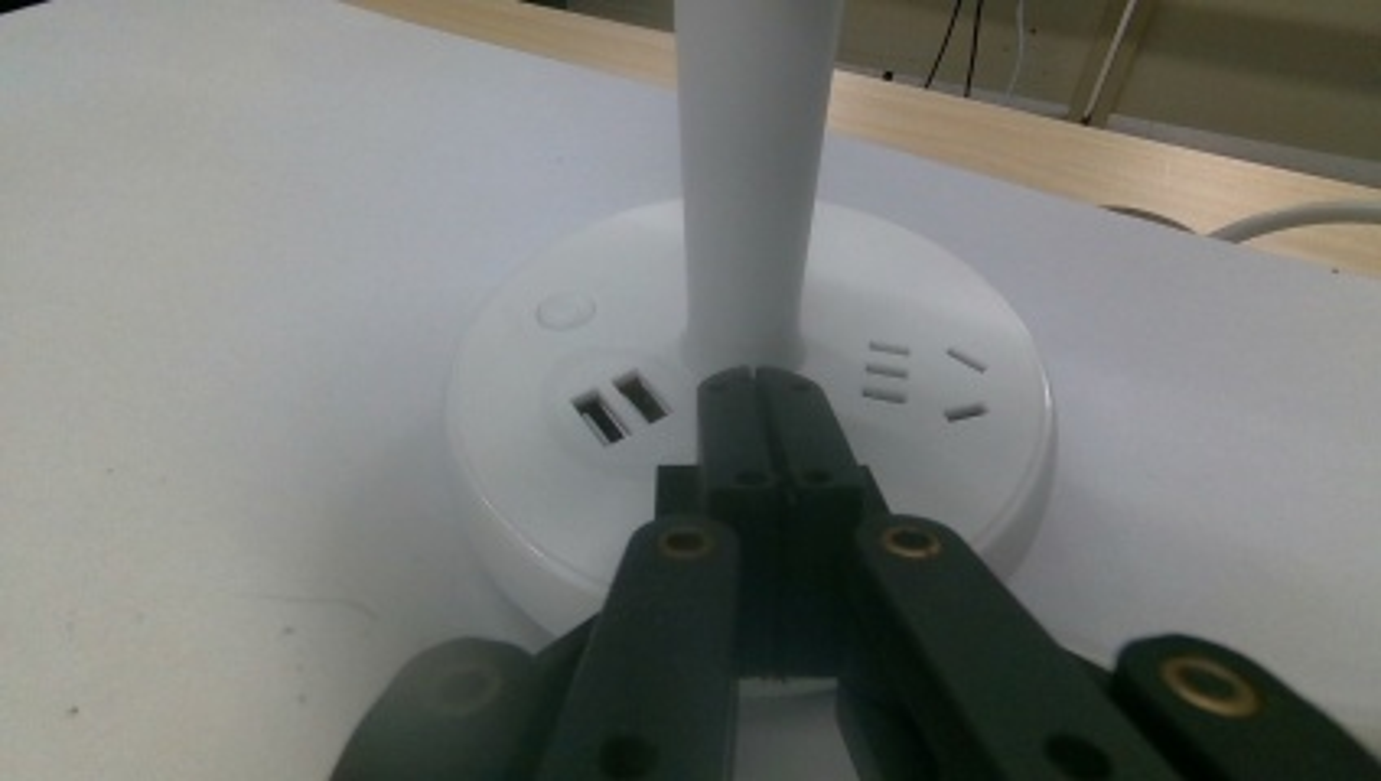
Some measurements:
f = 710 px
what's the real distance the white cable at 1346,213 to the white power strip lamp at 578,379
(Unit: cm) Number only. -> 24.6
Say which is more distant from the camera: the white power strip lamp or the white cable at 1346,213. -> white cable
